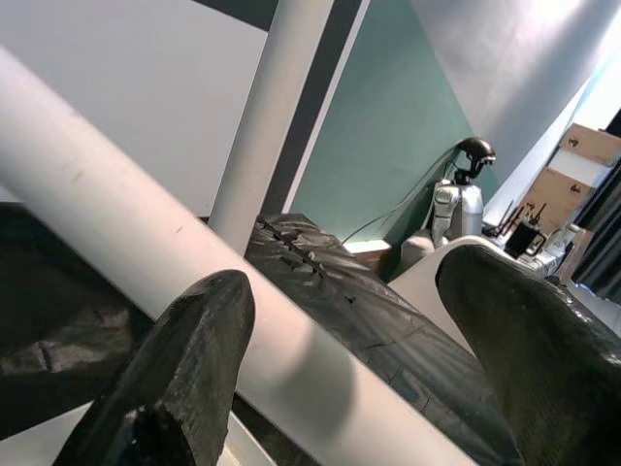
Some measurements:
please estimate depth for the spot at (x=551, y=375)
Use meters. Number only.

0.063

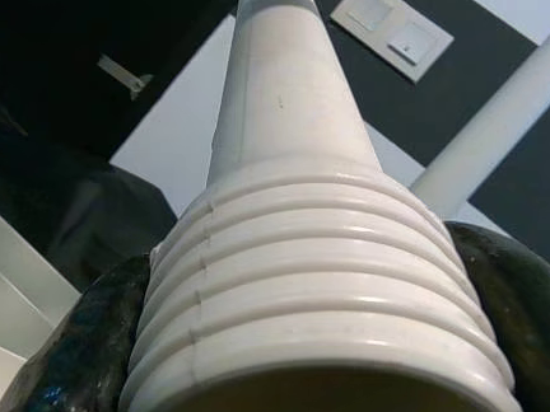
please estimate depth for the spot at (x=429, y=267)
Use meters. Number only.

0.063

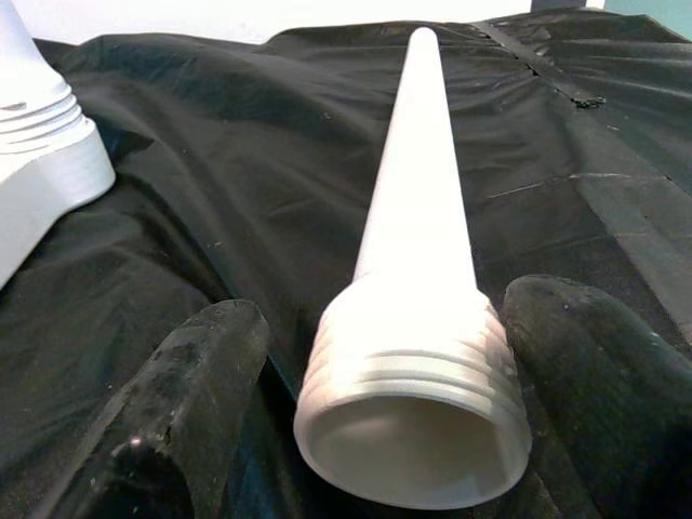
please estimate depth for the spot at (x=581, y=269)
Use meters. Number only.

0.145

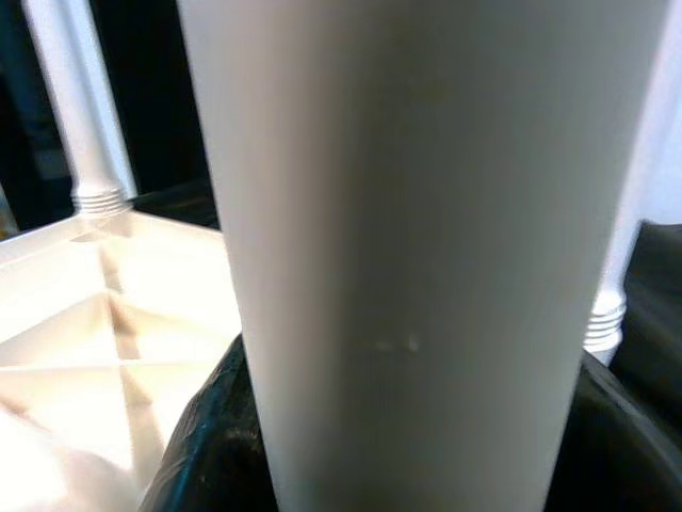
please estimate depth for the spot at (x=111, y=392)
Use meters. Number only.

0.235

